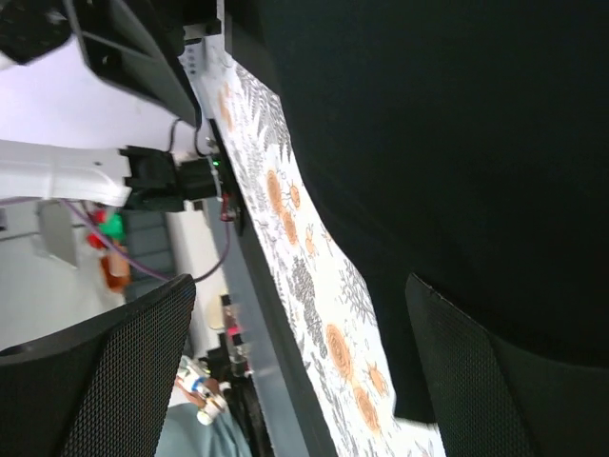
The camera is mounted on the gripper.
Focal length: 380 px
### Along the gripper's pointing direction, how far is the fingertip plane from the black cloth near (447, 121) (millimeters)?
18 millimeters

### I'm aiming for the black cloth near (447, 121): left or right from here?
right

